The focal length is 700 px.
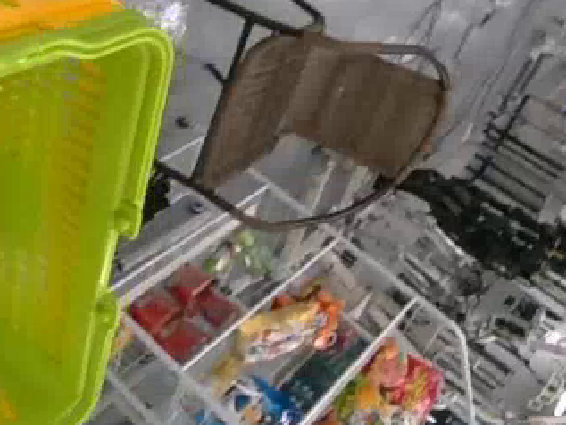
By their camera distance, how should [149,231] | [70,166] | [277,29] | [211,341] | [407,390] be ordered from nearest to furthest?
[70,166] < [277,29] < [211,341] < [407,390] < [149,231]

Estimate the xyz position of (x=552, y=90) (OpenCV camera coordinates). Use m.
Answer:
(3.349, -1.545, 9.008)

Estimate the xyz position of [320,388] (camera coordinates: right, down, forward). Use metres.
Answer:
(0.106, 0.522, 2.198)

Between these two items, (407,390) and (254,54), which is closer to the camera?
(254,54)

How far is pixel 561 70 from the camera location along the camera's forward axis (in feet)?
29.427

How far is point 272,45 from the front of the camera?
60.97 inches

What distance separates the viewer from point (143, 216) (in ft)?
7.059

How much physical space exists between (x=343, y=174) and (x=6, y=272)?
3646 mm

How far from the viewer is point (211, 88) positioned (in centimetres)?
233.1

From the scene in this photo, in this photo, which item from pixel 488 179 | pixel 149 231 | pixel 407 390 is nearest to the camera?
pixel 407 390

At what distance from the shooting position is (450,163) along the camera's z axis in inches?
275.73

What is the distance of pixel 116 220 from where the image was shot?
1.296 feet

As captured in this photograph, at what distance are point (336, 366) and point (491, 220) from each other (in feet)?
8.566

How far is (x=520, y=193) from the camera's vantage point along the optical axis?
8.041 meters

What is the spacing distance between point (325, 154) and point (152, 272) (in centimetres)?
184.9

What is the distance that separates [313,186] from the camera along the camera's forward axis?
12.119 ft

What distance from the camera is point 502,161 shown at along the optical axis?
8.078 meters

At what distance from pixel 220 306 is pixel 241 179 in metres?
0.971

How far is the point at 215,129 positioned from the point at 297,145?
1.773 m

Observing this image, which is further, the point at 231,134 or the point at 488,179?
the point at 488,179

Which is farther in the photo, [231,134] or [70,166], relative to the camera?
[231,134]

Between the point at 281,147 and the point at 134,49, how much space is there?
2.921 metres

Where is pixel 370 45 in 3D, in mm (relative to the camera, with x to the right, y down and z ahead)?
(191, -368, 1543)
